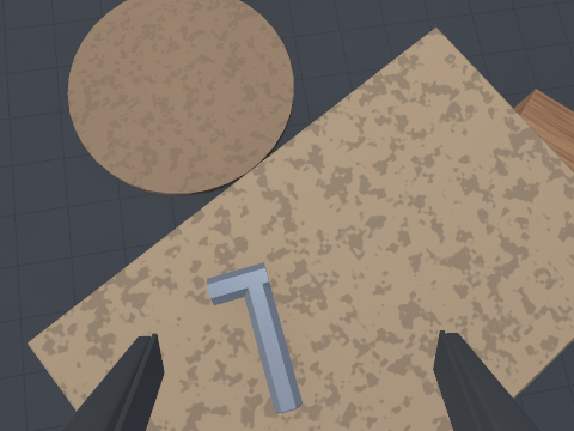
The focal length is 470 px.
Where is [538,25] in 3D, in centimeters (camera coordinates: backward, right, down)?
(-21.2, 11.6, -8.7)

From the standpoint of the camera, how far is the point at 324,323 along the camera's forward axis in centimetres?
12.1

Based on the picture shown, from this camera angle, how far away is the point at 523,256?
12.5 cm

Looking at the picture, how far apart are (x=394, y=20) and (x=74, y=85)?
141mm

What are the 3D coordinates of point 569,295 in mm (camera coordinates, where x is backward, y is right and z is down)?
(-123, 76, 21)

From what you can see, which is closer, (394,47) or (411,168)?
(411,168)

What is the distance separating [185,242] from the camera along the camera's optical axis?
4.93 inches

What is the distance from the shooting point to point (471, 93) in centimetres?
13.4

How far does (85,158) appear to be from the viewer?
0.198 meters

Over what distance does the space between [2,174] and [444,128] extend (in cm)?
17.2

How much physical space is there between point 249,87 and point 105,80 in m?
0.060

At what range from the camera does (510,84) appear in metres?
0.206

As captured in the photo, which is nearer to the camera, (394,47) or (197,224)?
(197,224)

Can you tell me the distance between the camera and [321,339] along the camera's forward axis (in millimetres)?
121

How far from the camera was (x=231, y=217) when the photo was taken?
0.127 metres

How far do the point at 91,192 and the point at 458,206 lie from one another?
0.471 feet
